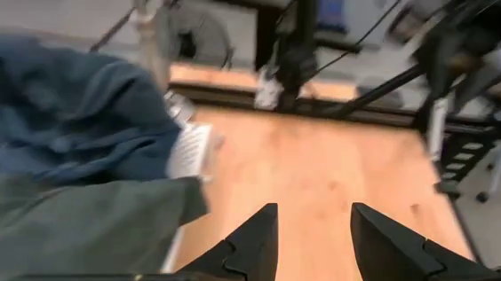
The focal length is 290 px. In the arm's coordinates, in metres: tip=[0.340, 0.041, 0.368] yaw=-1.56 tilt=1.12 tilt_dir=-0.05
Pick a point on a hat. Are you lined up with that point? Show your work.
Hat: pixel (81, 225)
Spot straight below the gripper: below the picture
Gap right in the picture ≈ -0.165 m
Gap up in the picture ≈ 0.064 m
Picture right, in the arm's axes = (cos(yaw), sin(yaw)) = (cos(-1.56), sin(-1.56)) = (0.011, -1.000)
Picture up, in the arm's axes = (-sin(yaw), cos(yaw)) = (1.000, 0.011)
Move = gap right × picture right + gap up × picture up = -0.165 × (0.011, -1.000) + 0.064 × (1.000, 0.011) = (0.062, 0.166) m
Target = tip + move = (0.340, 0.041) + (0.062, 0.166) = (0.402, 0.207) m
Distance to move = √(0.062² + 0.166²) = 0.177 m
Lined up (within 0.02 m)? 0.177 ≥ 0.02, so no
